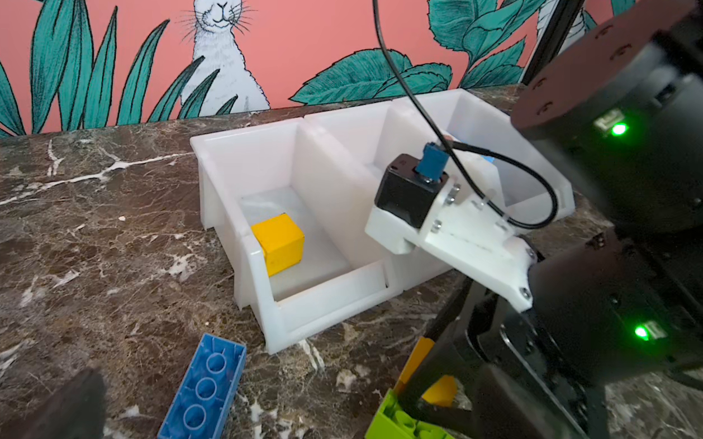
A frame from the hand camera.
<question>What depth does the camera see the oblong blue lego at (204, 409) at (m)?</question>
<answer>The range from the camera to the oblong blue lego at (204, 409) is 0.228 m.</answer>
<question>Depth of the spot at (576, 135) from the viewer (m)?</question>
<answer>In this image, the depth of the spot at (576, 135) is roughly 0.144 m.</answer>
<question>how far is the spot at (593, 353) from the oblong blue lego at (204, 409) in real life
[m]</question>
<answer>The Euclidean distance from the oblong blue lego at (204, 409) to the spot at (593, 353) measures 0.203 m.</answer>
